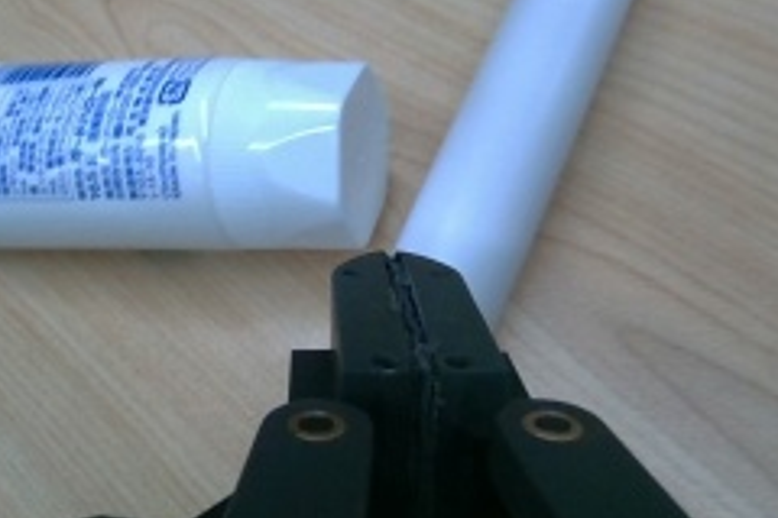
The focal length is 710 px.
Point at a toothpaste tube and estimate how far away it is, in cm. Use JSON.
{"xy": [186, 153], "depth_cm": 13.1}
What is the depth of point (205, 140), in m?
0.13
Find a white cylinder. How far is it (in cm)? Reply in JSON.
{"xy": [504, 150], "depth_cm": 14.0}
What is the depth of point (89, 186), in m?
0.14
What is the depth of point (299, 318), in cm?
15.2
